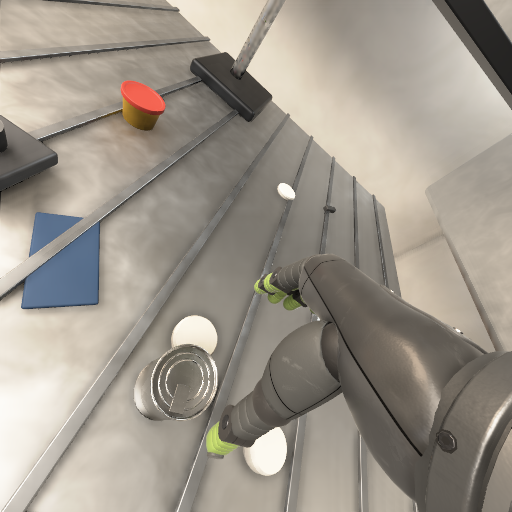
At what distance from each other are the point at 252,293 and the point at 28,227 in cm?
33.5

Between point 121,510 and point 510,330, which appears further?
point 510,330

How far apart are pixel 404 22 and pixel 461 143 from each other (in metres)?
0.763

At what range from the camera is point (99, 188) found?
0.375 m

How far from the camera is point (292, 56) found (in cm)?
140.8

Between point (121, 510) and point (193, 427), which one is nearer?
point (121, 510)

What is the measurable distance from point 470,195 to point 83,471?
1.323m

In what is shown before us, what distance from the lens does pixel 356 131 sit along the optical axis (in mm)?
1576

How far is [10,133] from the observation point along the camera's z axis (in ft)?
1.005

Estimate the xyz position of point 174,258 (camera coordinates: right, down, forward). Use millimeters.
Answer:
(-135, 4, 390)

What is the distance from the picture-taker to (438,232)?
6.197 ft

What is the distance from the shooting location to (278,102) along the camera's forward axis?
158.8cm

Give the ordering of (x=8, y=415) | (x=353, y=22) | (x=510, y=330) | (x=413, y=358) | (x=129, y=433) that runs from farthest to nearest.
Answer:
(x=353, y=22)
(x=510, y=330)
(x=129, y=433)
(x=8, y=415)
(x=413, y=358)

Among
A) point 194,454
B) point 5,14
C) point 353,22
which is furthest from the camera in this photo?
point 353,22

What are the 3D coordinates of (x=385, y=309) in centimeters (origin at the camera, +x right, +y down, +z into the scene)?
(4.5, 1.9, 8.3)

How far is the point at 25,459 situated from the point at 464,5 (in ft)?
4.431

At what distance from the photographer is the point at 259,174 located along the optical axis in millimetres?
672

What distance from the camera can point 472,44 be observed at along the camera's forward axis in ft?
2.564

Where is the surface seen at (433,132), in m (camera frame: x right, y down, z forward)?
(1.105, -0.769, 1.466)

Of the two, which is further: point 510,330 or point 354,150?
point 354,150

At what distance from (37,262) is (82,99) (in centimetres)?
35.1

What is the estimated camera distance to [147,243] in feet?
1.234

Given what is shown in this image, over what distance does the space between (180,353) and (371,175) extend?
1.889 meters
